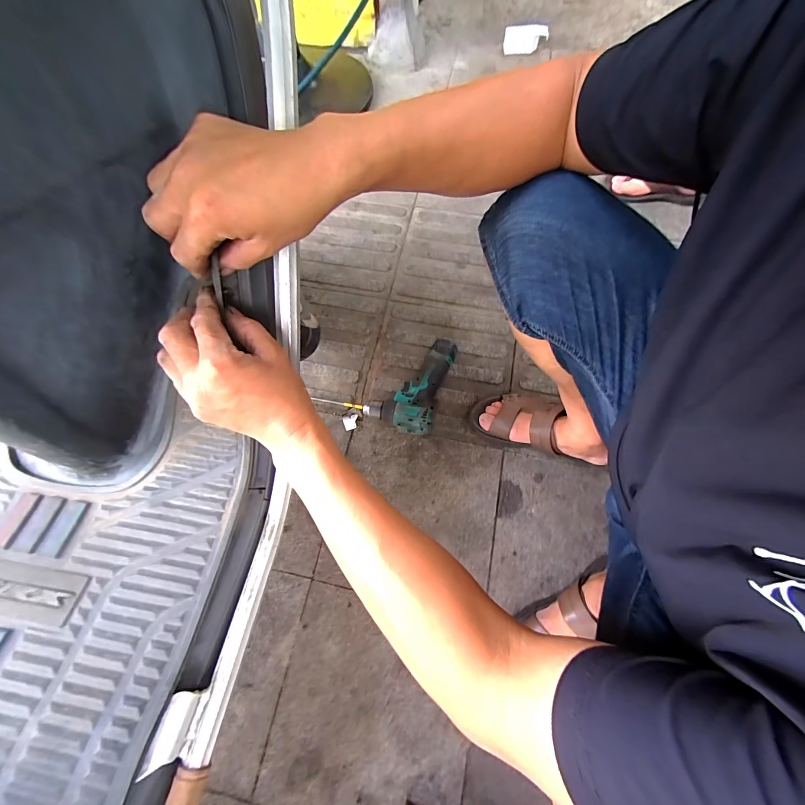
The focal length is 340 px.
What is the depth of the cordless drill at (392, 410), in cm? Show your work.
Edge pixels: (320, 410), (457, 347)
Physical span ≈ 30.8 cm
Span in the image = √((457 - 320)² + (410 - 347)²) = 151 px
Depth = focal length × physical span / span in the image = 340 × 30.8 / 151 = 69.4 cm
